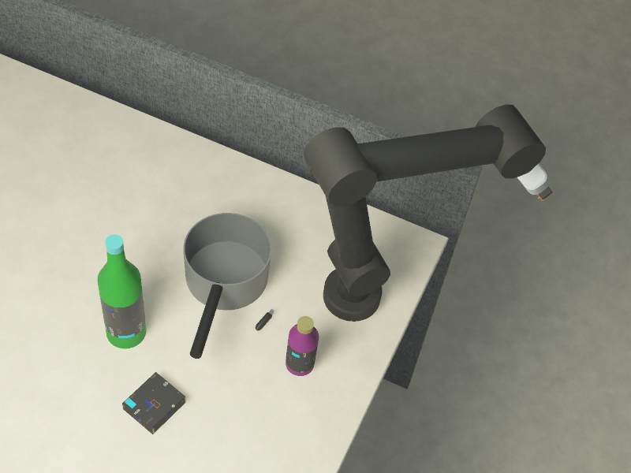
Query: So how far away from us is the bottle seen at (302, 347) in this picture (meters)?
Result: approx. 1.88 m
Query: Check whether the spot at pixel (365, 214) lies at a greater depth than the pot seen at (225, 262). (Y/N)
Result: N
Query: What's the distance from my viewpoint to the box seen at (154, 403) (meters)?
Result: approx. 1.89 m
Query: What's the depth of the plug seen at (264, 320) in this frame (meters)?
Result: approx. 2.02 m
